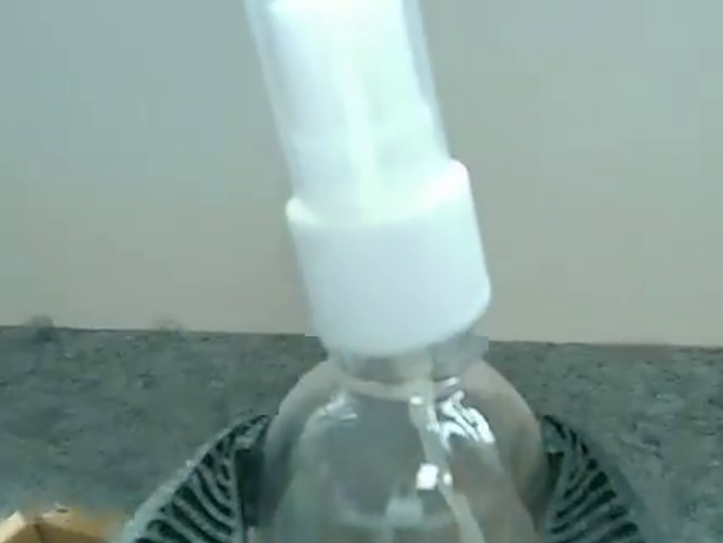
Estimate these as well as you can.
deeper object, pixel (69, 171) vs pixel (451, 46) - pixel (69, 171)
pixel (23, 428) camera range - 29.2 centimeters
pixel (23, 428)–pixel (451, 46) distance - 21.2 centimeters
depth separation pixel (468, 150) to pixel (243, 294) - 5.5 centimeters
